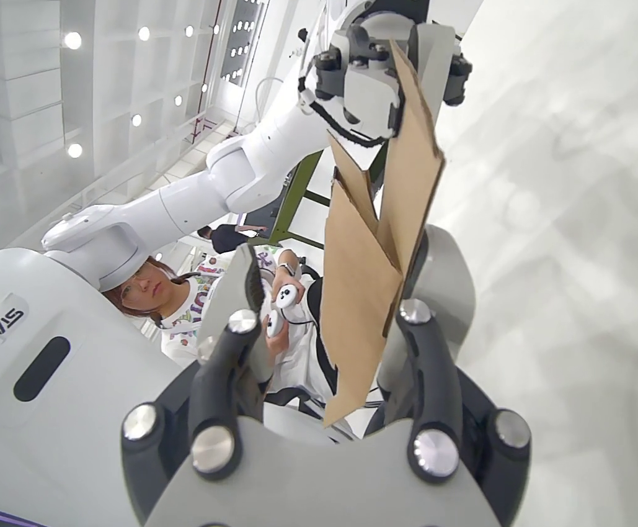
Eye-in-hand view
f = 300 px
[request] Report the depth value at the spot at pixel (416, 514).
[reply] 2.0 in
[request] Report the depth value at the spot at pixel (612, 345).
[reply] 6.7 in
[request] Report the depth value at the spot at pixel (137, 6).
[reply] 163.1 in
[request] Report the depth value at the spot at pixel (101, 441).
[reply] 12.4 in
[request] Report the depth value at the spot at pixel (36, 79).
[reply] 139.1 in
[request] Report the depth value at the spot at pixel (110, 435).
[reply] 12.7 in
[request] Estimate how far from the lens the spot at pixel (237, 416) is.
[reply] 2.8 in
